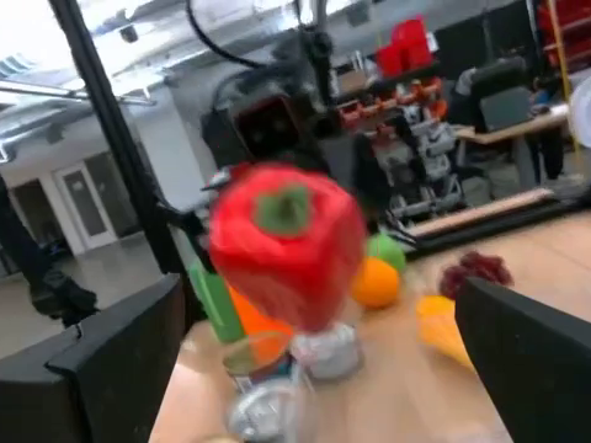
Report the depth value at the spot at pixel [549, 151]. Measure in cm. Around 234.1 cm.
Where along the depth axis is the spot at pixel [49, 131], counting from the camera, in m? Around 4.979 m.
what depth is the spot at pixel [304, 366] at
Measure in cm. Around 45.4 cm.
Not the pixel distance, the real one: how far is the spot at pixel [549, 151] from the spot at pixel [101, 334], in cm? Around 275.2 cm.
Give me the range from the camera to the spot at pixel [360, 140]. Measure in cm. Around 26.2 cm.
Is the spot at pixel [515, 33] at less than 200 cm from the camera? No.
